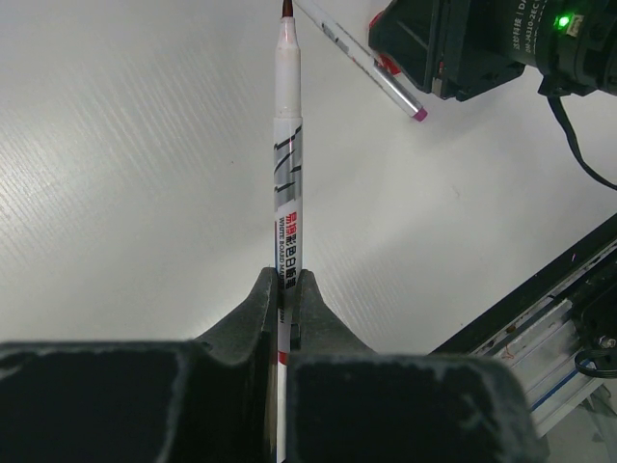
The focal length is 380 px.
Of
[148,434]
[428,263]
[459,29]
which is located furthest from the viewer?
[428,263]

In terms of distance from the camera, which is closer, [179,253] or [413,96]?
[179,253]

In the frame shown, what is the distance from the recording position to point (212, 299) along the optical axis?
0.24 m

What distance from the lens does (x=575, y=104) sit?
31.8 centimetres

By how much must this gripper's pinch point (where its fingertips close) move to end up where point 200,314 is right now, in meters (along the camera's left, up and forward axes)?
(0.070, -0.033, 0.091)

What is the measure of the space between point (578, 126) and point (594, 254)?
0.11 meters

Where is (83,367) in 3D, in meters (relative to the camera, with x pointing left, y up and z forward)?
(0.020, -0.012, 0.033)

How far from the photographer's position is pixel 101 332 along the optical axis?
0.23 m

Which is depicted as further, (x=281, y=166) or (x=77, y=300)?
(x=77, y=300)

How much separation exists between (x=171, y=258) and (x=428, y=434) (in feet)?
0.74

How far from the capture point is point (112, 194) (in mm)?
224

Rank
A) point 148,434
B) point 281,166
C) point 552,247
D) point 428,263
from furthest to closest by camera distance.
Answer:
point 552,247, point 428,263, point 281,166, point 148,434

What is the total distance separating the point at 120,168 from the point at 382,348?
21.4 centimetres

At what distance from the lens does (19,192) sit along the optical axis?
0.21m

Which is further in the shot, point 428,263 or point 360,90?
point 428,263

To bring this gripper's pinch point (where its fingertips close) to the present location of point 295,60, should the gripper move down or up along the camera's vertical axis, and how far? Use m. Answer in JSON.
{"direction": "up", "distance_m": 0.074}

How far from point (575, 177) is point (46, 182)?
39.6 cm

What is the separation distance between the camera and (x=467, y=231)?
294 millimetres

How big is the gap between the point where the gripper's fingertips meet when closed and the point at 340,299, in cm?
12.3

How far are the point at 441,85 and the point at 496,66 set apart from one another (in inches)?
1.17

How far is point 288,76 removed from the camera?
0.12 metres

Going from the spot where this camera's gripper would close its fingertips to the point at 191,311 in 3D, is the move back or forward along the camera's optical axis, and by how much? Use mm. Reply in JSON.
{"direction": "forward", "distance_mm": 90}

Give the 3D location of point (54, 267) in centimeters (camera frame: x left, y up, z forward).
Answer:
(14.7, -2.0, 21.7)

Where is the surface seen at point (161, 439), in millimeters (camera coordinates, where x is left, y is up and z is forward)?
(12, -17, 31)

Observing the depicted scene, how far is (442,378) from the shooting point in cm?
3.2

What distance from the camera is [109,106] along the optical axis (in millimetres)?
221

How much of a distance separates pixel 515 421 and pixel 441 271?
0.27m
